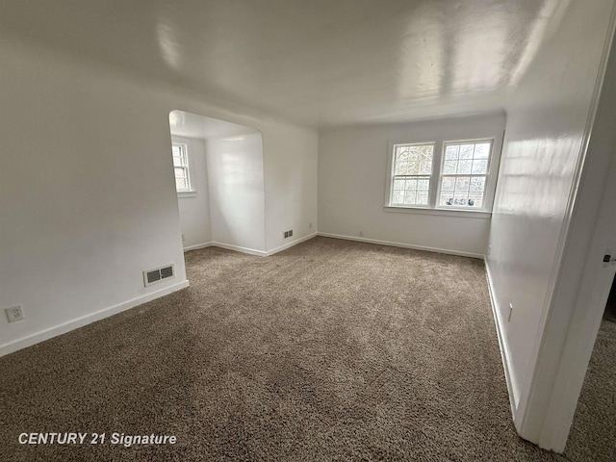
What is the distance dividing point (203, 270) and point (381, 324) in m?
2.62

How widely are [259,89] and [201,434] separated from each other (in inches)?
118

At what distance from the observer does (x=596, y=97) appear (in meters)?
0.95

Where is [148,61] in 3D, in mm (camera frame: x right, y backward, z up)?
(-1339, -2064, 1428)

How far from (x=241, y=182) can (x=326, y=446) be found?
386 cm

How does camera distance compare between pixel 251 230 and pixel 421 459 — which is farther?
pixel 251 230

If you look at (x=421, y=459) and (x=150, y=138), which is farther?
(x=150, y=138)

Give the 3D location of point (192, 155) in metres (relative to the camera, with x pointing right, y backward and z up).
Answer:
(-2.13, -4.51, 1.39)

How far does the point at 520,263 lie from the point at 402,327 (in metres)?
1.04

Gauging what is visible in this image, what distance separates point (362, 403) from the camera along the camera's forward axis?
1.49 metres

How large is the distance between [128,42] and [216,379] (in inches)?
98.1

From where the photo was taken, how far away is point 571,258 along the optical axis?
1.04 m

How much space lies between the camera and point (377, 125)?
4.60 metres

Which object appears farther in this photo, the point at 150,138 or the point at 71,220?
the point at 150,138

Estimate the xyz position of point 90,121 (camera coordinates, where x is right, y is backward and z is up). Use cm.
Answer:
(-191, -217, 96)

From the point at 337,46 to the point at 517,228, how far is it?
2.05 meters

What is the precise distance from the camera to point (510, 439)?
1.28m

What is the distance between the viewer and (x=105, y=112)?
224 cm

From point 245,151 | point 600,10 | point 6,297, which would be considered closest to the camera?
point 600,10

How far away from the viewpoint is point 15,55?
69.6 inches

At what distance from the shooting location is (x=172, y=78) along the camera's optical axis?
2.41 m

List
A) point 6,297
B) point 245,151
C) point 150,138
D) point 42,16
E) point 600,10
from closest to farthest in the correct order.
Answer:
point 600,10, point 42,16, point 6,297, point 150,138, point 245,151

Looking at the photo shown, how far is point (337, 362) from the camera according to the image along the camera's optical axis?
5.98 feet
